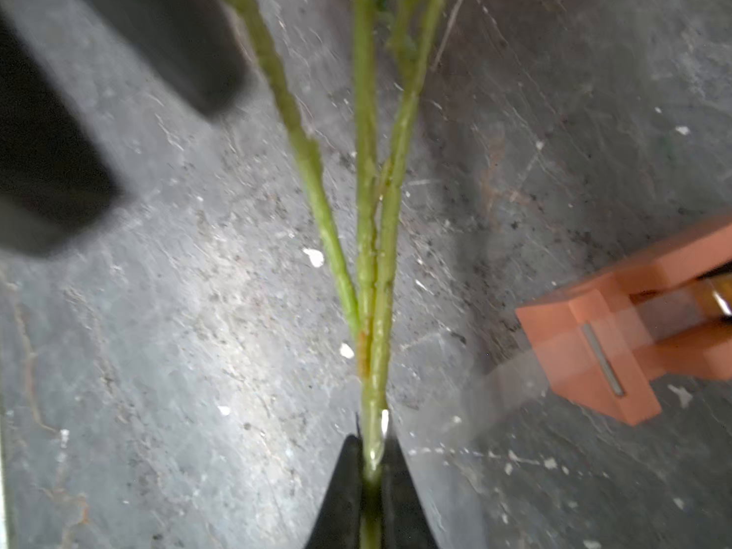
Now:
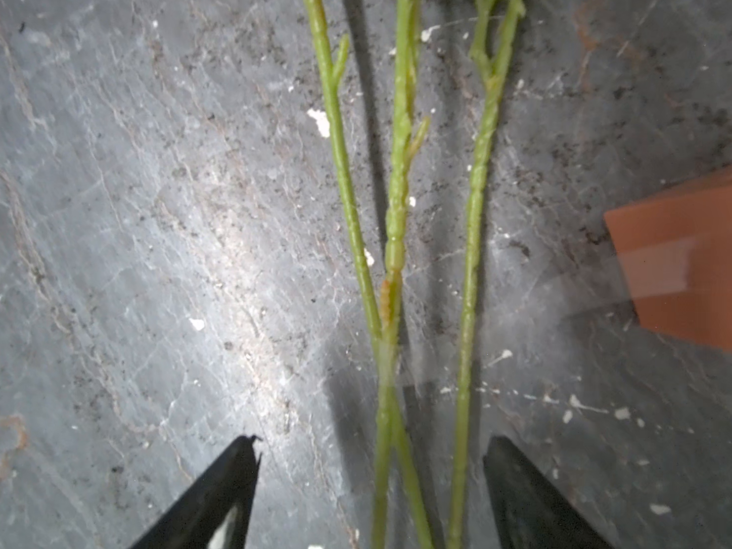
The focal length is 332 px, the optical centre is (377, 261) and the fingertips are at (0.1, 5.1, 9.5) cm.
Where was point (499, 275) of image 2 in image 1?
[445, 358]
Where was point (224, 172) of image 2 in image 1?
[245, 296]
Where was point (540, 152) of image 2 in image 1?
[465, 268]
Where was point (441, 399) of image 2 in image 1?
[410, 460]
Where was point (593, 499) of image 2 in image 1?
[537, 540]
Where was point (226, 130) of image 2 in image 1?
[247, 266]
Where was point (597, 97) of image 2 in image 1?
[500, 229]
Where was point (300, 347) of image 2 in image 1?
[301, 424]
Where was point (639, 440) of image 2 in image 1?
[566, 485]
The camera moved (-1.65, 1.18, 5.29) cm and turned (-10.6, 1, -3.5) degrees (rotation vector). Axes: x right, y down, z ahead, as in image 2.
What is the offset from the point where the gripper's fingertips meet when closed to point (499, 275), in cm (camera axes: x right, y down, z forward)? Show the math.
Match in image 1: (445, 358)
Lens distortion: small
Without the rotation = (445, 358) rotated by (10.6, -1, 3.5) degrees = (433, 297)
Shift in x = 433 - 499 = -66 px
Pixels from centre = 433 - 377 = 56 px
Depth = (focal length * move right - pixels from centre * move ahead) / shift = (332 * (-1.65) - 56 * 5.29) / (-66) = (-547.8 - 296.24) / (-66) = -844.04 / (-66) = 12.8 cm
Right of the camera = (x - centre x) * depth / focal length = (499 - 377) * 12.8 / 332 = 4.7 cm
Down from the camera = (y - centre y) * depth / focal length = (275 - 261) * 12.8 / 332 = 0.5 cm
From the fingertips = (right, down, depth) - fingertips = (4.7, 0.5, 12.8) - (0.1, 5.1, 9.5) = (4.6, -4.6, 3.3) cm
Is that point where the fingertips would close? no
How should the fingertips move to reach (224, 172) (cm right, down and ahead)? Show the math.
Match in image 1: (245, 296)
Lens distortion: small, but non-square pixels can throw off triangulation
Estimated depth ~ 13.2 cm
Right of the camera ~ -6.1 cm
Down from the camera ~ -3.3 cm
From the fingertips = (right, down, depth) - fingertips = (-6.1, -3.3, 13.2) - (0.1, 5.1, 9.5) = (-6.2, -8.4, 3.7) cm
Is that point where the fingertips would close? no
